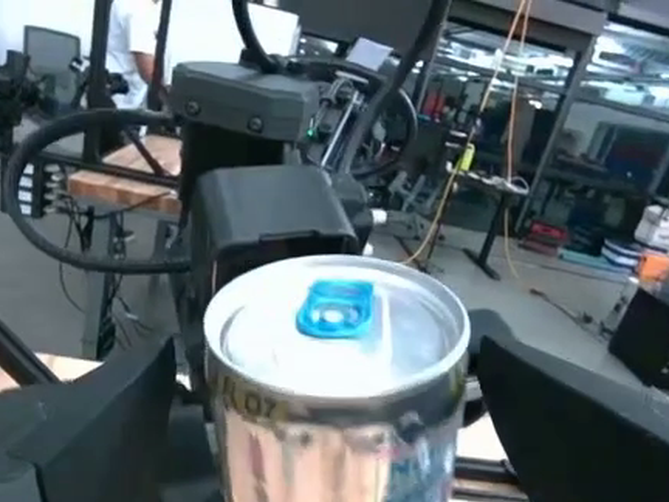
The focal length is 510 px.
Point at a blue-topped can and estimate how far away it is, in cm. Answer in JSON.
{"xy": [336, 330], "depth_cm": 10.1}
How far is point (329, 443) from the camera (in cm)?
8.7
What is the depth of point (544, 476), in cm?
8.5
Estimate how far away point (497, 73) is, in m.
4.351
